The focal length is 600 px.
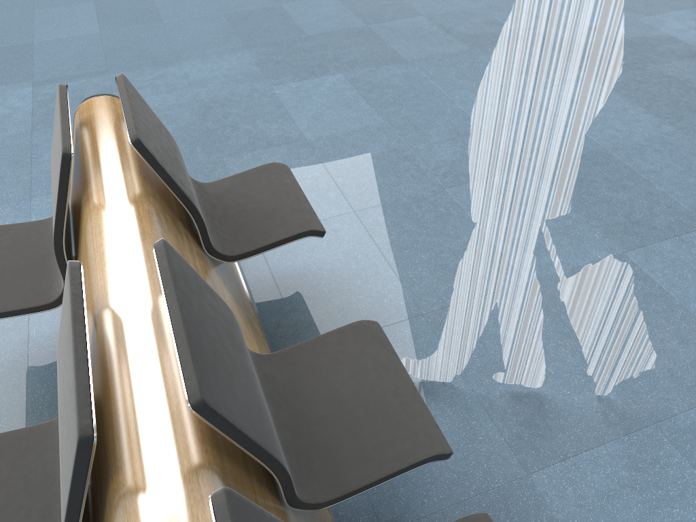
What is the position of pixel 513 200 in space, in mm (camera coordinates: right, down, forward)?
(442, -162, 1609)

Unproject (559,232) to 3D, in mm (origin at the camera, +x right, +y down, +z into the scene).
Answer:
(974, -133, 2772)

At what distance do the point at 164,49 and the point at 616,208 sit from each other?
3336 mm

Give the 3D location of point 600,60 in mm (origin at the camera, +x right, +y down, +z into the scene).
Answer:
(560, -445, 1337)

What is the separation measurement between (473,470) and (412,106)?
243cm

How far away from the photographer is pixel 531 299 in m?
1.84

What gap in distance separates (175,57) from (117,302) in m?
3.42

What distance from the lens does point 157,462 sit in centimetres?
108

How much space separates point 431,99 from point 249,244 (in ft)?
6.80

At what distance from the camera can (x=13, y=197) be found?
307 centimetres

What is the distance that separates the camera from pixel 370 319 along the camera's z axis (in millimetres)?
2393

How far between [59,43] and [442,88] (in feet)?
9.66

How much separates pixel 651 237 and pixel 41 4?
5.22m

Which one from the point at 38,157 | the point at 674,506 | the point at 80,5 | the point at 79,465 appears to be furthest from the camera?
the point at 80,5

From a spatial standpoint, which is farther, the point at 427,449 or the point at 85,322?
the point at 427,449

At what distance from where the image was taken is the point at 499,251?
5.68ft

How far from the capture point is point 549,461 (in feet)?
6.29

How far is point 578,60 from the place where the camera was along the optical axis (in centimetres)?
134

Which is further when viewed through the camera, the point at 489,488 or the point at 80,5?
the point at 80,5

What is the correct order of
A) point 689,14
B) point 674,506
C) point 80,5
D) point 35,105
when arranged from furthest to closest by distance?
point 80,5 > point 689,14 > point 35,105 > point 674,506

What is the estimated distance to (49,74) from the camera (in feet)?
13.7

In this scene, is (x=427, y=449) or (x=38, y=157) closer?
(x=427, y=449)

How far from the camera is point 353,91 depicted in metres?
3.88
